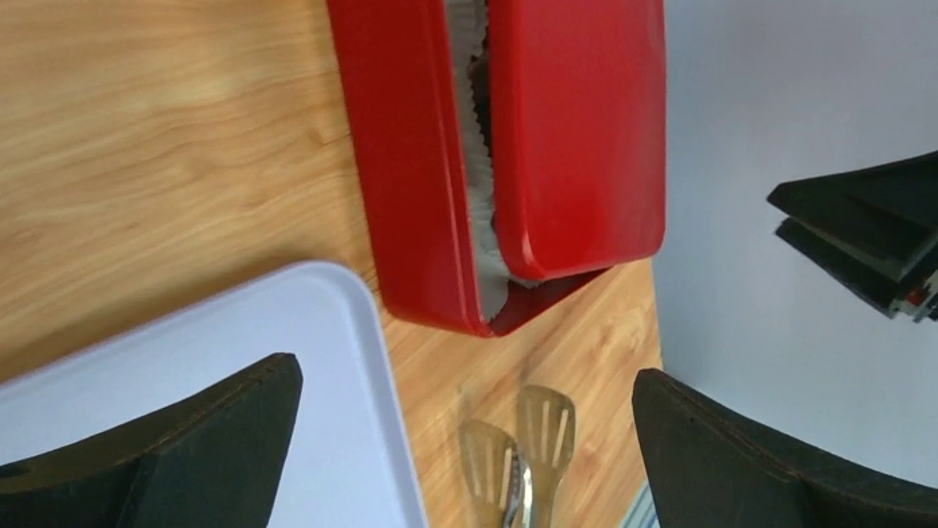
Which sideways error, right or left from the camera's view, does the gripper have when the red lid is the reference?
[1] right
[2] left
Answer: 2
If the wrist camera were remounted upside down, on which side of the red lid would the gripper show up in its photos, right or left?
[1] left
[2] right
Answer: 2
